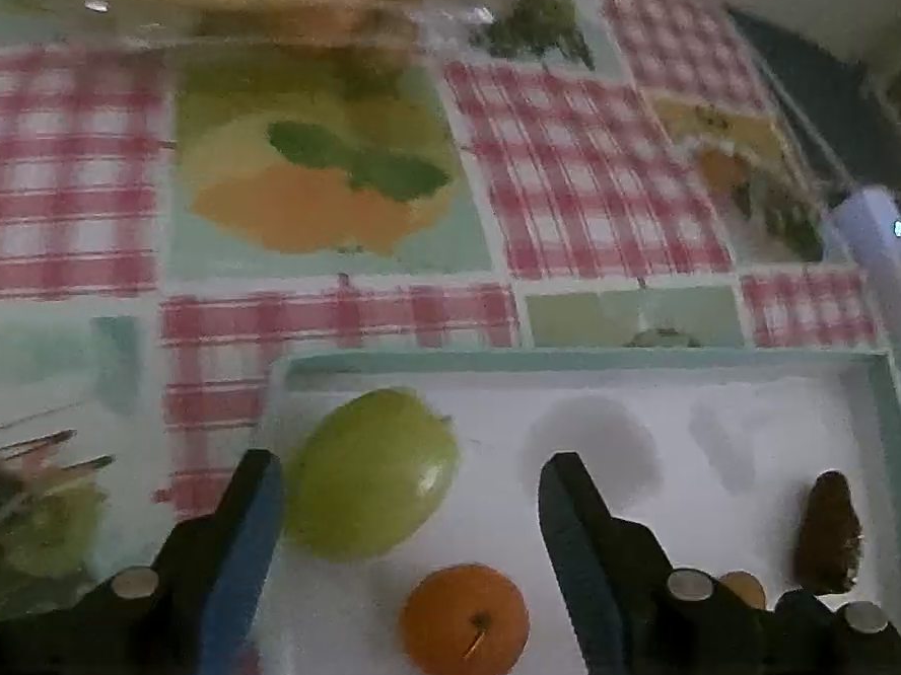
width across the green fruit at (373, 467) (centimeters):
5.0
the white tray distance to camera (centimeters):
22.7
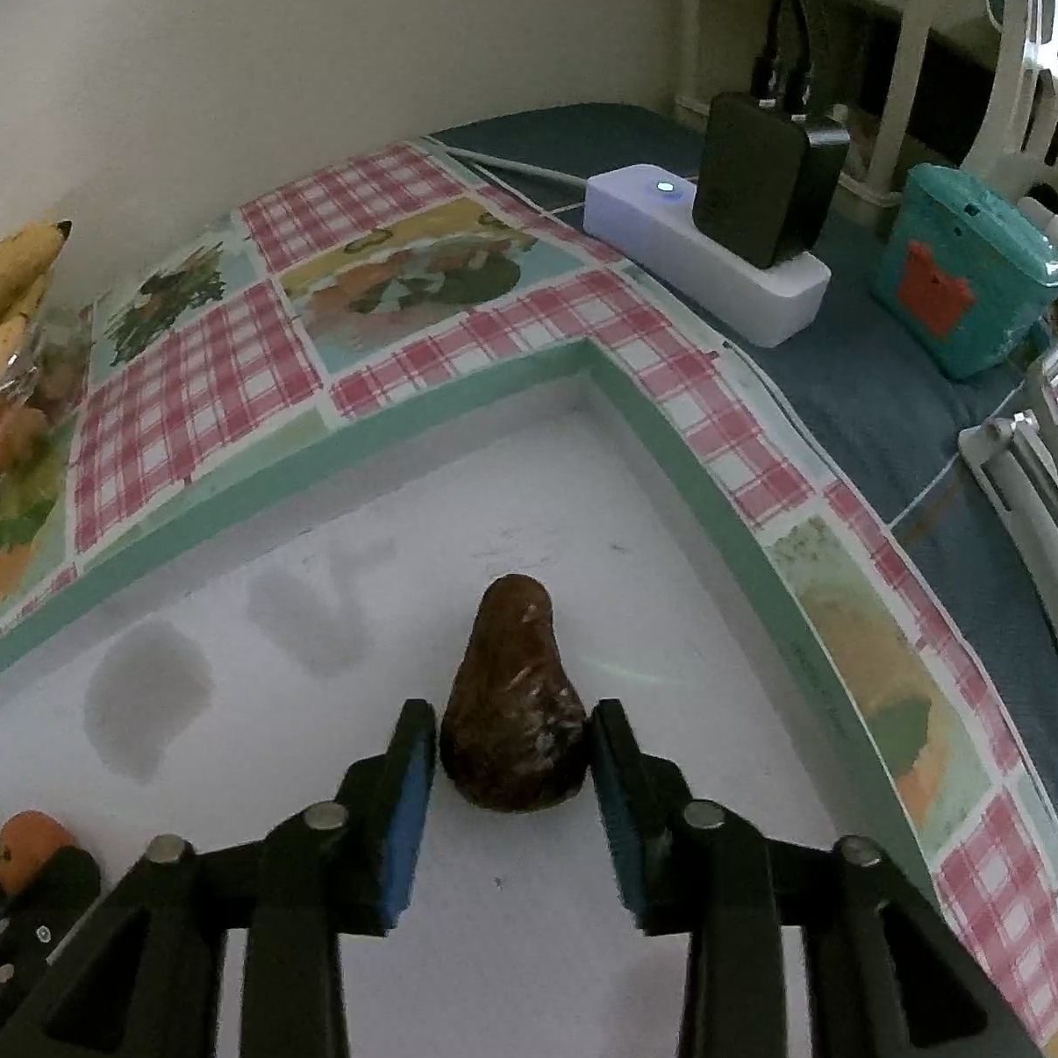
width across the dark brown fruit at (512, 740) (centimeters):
2.6
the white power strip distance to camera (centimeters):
19.0
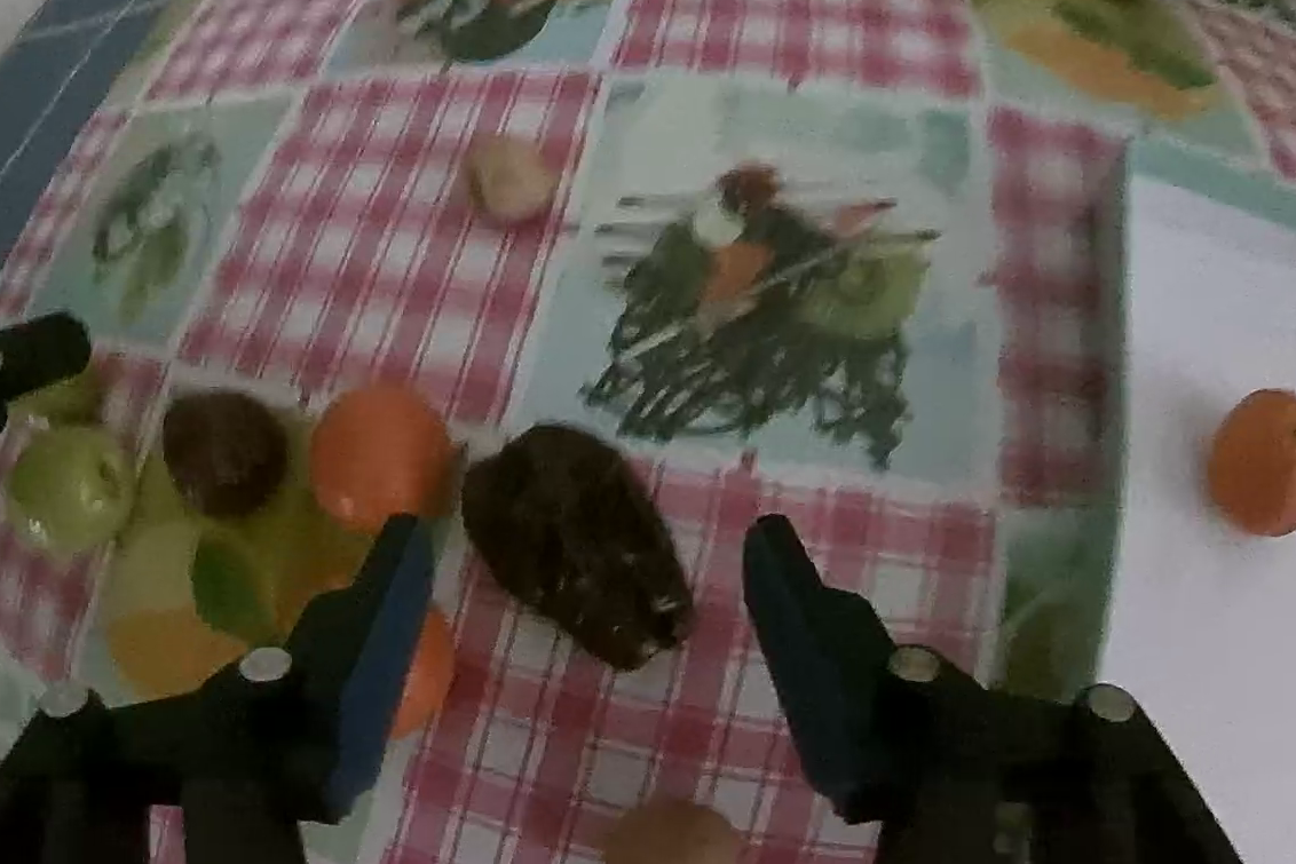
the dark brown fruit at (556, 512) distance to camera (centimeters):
13.5
